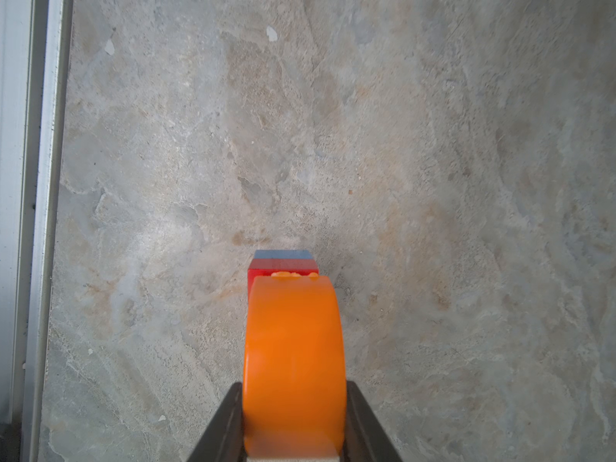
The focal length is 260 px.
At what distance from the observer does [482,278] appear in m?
0.241

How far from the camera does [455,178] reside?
227 mm

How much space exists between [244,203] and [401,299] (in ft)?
0.514

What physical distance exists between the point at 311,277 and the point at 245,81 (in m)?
0.159

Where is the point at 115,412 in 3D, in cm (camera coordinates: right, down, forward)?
(-17.0, 14.9, 21.1)

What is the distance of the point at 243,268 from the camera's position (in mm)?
211

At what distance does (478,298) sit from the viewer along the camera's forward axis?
24.3 cm

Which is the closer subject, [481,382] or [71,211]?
[71,211]

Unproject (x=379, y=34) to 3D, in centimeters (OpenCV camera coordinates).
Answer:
(5.3, -13.7, 20.5)

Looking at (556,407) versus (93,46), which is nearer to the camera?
(93,46)

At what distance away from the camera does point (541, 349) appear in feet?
0.847

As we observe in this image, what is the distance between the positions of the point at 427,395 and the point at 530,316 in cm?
11.8

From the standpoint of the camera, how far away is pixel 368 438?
0.064m

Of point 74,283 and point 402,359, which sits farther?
point 402,359

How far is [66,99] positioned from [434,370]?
36.6cm

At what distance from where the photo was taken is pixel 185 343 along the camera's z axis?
0.212 m

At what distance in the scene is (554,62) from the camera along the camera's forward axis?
0.227 m

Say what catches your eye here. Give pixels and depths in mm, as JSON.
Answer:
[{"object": "orange dome", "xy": [292, 340], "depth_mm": 80}]
